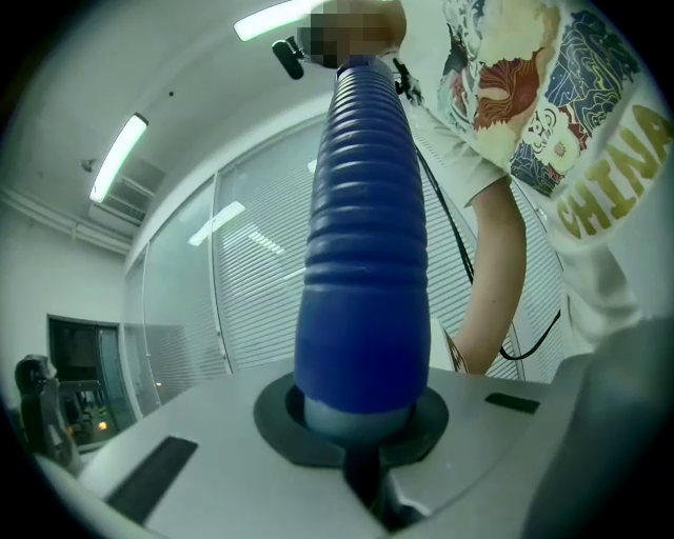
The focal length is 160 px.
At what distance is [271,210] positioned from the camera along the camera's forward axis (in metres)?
0.786

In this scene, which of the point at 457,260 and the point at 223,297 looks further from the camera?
the point at 223,297

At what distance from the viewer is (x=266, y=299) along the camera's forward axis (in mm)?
682

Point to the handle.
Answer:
(363, 263)

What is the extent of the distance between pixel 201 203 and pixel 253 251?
2.625 ft

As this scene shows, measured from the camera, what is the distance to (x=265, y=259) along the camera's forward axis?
28.61 inches

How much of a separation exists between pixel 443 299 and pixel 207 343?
3.891ft

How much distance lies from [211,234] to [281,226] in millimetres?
543

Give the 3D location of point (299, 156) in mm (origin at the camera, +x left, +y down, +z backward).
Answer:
(251, -715, -840)

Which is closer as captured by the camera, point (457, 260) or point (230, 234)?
point (457, 260)

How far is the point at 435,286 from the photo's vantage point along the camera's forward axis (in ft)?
1.839

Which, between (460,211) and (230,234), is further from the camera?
(230,234)

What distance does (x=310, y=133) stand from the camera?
879 mm

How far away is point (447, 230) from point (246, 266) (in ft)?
3.133

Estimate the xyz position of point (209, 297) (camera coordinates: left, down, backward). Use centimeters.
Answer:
(74.0, 14.5, -74.4)

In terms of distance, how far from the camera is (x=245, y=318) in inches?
26.94

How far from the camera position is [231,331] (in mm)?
688

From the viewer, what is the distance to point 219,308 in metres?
0.717
